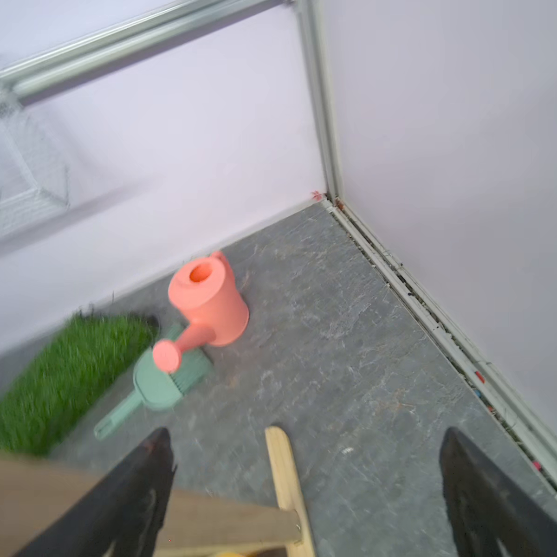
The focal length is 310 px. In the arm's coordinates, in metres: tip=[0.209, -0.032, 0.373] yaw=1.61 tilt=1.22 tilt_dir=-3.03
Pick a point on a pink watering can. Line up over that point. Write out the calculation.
Pink watering can: at (204, 293)
Going straight down, the gripper lands at: (363, 548)
Error right in the image ~ -0.202 m
Error up in the image ~ 0.275 m
Image right, in the arm's axes = (cos(yaw), sin(yaw)) = (cos(1.61), sin(1.61)) = (-0.039, 0.999)
Image up, in the arm's axes = (-sin(yaw), cos(yaw)) = (-0.999, -0.039)
Move = error right * image right + error up * image up = -0.202 * (-0.039, 0.999) + 0.275 * (-0.999, -0.039) = (-0.267, -0.213) m
New position = tip + move = (0.209, -0.032) + (-0.267, -0.213) = (-0.058, -0.245) m
Length of the move = sqrt((-0.267)**2 + (-0.213)**2) = 0.342 m
Lined up before moving (within 0.02 m)? 0.342 >= 0.02, so no
